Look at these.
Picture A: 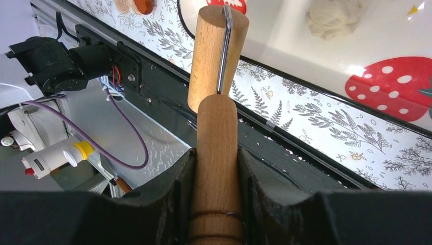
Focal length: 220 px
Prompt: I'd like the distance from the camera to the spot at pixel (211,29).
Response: Approximately 6.1 in.

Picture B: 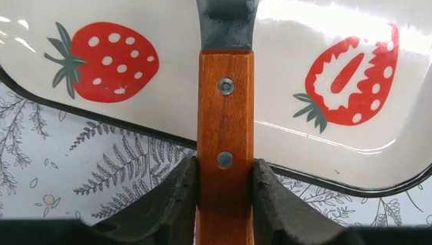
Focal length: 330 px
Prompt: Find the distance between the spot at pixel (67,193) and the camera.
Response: Approximately 8.6 in.

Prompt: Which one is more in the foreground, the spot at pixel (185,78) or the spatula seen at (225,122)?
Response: The spatula seen at (225,122).

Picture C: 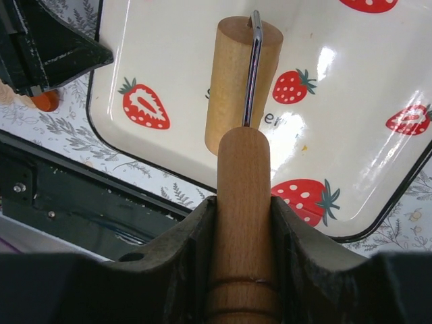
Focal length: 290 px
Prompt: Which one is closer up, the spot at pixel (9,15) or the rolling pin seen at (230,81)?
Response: The rolling pin seen at (230,81).

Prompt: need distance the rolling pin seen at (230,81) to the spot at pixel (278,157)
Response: Approximately 6.4 in.

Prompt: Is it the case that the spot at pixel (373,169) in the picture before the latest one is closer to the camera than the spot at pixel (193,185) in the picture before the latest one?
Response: No.

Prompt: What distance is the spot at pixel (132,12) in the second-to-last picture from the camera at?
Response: Approximately 7.3 in.

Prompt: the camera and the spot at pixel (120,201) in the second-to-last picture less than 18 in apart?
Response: Yes.

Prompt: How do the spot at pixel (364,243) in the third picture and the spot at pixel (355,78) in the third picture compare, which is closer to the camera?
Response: The spot at pixel (355,78) in the third picture.

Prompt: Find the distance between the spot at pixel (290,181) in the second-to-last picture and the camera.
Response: Approximately 8.0 in.

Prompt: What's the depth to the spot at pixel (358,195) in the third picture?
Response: Approximately 12.5 in.

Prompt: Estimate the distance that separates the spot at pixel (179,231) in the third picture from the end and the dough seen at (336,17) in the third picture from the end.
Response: Approximately 8.0 in.

